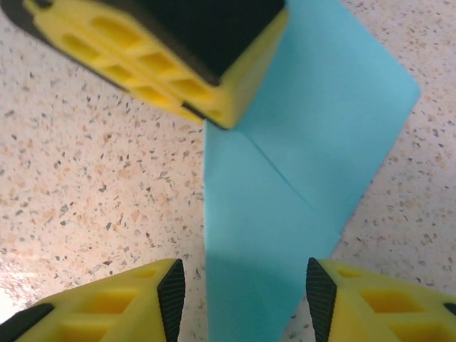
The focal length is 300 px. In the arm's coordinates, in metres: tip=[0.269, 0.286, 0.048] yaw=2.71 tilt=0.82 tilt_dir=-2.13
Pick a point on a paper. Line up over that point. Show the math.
Paper: at (288, 176)
Going straight down, the gripper lands at: (234, 273)
Offset right in the image ≈ 0.026 m
Offset up in the image ≈ 0.045 m
Image right, in the arm's axes = (cos(yaw), sin(yaw)) = (cos(2.71), sin(2.71)) = (-0.908, 0.418)
Image up, in the arm's axes = (-sin(yaw), cos(yaw)) = (-0.418, -0.908)
Move = offset right × image right + offset up × image up = 0.026 × (-0.908, 0.418) + 0.045 × (-0.418, -0.908) = (-0.042, -0.030) m
New position = tip + move = (0.269, 0.286) + (-0.042, -0.030) = (0.227, 0.256) m
Distance to move = √((-0.042)² + (-0.030)²) = 0.052 m
Lined up before the move (within 0.02 m)? 0.052 ≥ 0.02, so no
